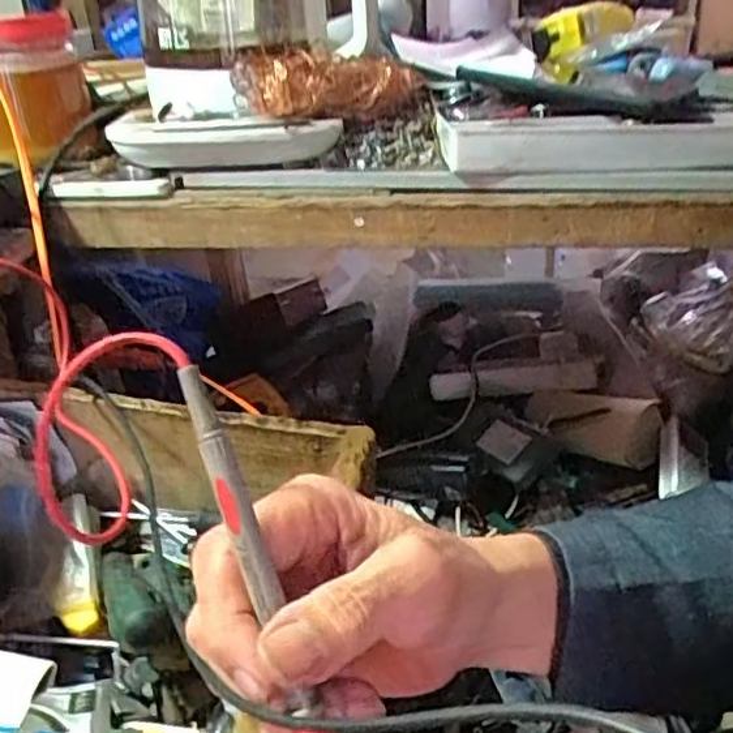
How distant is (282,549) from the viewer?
25.3 centimetres

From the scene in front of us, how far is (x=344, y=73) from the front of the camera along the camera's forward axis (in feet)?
1.84

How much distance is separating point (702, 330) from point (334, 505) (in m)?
0.62

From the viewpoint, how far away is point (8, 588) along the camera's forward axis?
44.3 cm

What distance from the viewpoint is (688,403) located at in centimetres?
75.2

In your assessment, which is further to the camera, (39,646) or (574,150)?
(574,150)

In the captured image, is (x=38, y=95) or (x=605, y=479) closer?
(x=38, y=95)

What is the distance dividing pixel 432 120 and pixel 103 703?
0.45 m

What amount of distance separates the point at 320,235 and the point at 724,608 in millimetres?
326

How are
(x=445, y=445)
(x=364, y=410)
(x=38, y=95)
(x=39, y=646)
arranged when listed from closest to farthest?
(x=39, y=646), (x=38, y=95), (x=445, y=445), (x=364, y=410)

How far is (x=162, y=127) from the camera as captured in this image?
1.731 ft

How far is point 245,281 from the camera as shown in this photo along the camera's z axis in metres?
0.93

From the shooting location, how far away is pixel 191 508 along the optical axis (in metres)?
0.51

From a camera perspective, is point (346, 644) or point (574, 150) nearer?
point (346, 644)

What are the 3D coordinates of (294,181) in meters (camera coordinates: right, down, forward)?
(-0.050, -0.127, 0.528)

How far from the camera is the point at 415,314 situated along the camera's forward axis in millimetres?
912

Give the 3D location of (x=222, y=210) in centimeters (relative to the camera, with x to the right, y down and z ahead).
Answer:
(-9.9, -10.7, 52.4)

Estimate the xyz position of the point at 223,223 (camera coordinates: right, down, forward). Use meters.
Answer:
(-0.098, -0.098, 0.525)

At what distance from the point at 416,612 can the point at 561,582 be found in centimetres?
9.1

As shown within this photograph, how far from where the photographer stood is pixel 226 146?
0.52 meters

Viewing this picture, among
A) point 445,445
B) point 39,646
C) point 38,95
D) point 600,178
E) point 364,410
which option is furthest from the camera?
point 364,410

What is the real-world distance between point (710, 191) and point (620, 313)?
1.266 ft

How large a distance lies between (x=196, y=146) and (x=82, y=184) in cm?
9.0
